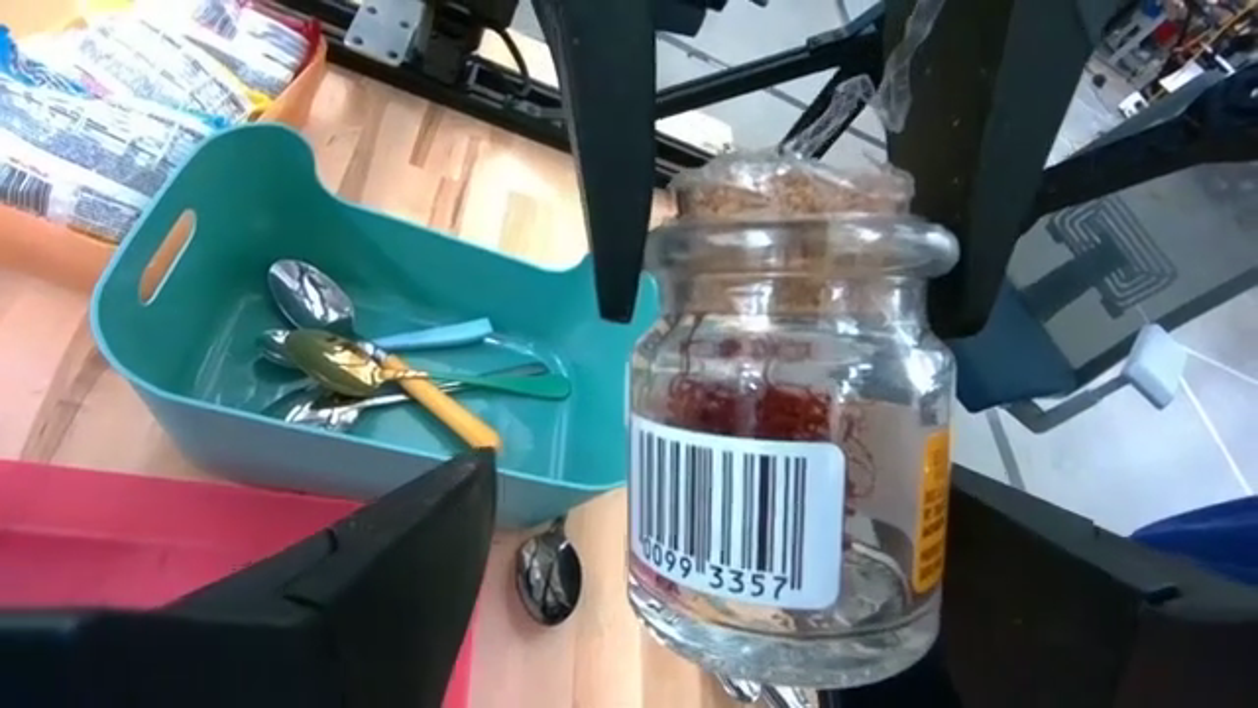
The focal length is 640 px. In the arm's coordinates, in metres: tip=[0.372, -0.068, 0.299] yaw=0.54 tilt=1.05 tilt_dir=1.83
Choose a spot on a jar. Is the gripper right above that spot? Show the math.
Jar: pixel (799, 425)
Where the gripper would land: (693, 471)
Gap right in the picture ≈ -0.013 m (measured in the arm's xy plane; from this camera angle, the point appears right of the landing spot)
Gap up in the picture ≈ -0.016 m (measured in the arm's xy plane; from this camera angle, the point appears above the landing spot)
Picture right, in the arm's axes = (cos(yaw), sin(yaw)) = (cos(0.54), sin(0.54)) = (0.858, 0.514)
Picture up, in the arm's axes = (-sin(yaw), cos(yaw)) = (-0.514, 0.858)
Move = gap right × picture right + gap up × picture up = -0.013 × (0.858, 0.514) + (-0.016) × (-0.514, 0.858) = (-0.003, -0.020) m
New position = tip + move = (0.372, -0.068) + (-0.003, -0.020) = (0.369, -0.088) m
Length of the move = √((-0.003)² + (-0.020)²) = 0.02022 m
Lined up (within 0.02 m)? 0.02022 ≥ 0.02, so no
